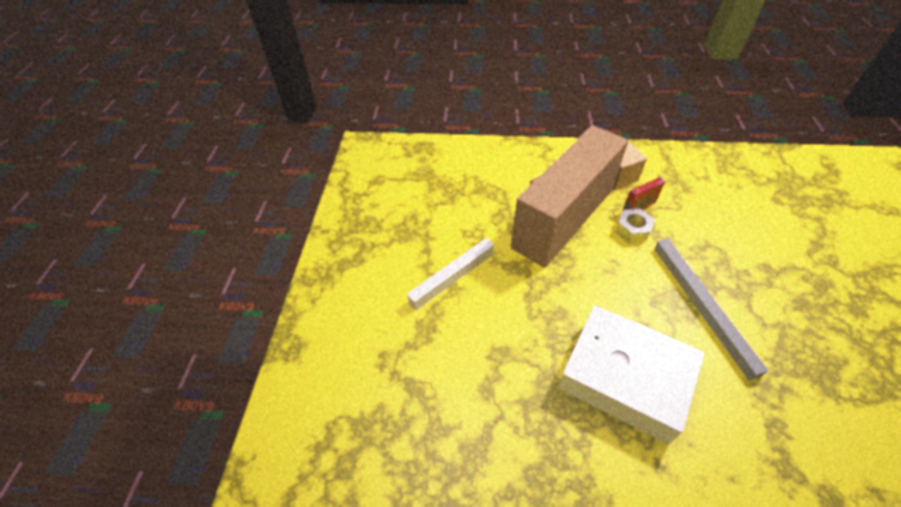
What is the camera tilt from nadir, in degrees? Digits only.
39
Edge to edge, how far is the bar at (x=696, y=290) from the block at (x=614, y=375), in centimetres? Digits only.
4.7
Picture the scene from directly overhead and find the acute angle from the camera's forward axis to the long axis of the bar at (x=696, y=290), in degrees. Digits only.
14
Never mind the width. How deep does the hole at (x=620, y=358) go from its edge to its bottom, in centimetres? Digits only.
0.6
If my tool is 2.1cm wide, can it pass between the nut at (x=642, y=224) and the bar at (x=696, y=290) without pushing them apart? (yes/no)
No
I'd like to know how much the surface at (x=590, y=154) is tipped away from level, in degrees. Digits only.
0
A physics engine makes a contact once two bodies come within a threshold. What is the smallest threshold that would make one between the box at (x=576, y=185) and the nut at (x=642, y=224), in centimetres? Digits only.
3.3
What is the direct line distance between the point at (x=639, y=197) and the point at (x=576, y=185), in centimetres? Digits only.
11.8
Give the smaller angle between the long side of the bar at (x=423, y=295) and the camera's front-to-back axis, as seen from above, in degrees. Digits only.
51
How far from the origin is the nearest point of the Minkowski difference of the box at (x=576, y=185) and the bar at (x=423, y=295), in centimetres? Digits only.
2.3
